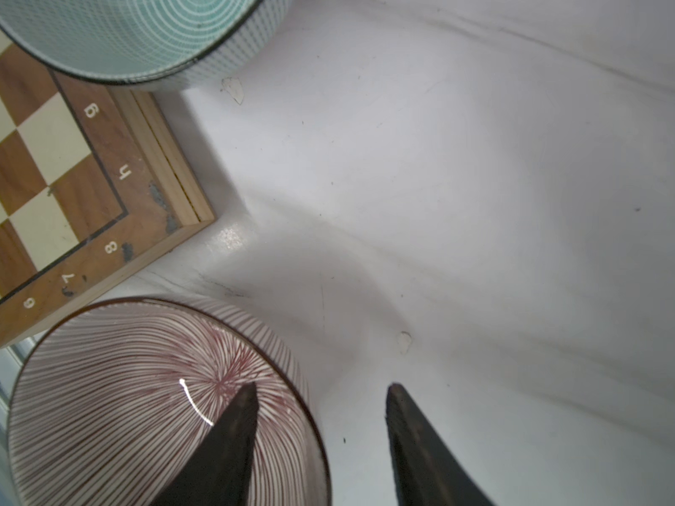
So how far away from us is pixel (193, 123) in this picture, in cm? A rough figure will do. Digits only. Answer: 13
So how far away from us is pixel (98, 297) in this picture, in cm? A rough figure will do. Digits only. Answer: 15
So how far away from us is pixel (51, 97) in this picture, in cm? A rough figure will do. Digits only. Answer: 10
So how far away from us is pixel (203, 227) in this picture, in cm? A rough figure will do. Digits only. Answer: 13
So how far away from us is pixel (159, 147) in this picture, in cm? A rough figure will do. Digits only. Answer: 12
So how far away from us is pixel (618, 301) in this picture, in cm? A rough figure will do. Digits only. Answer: 13
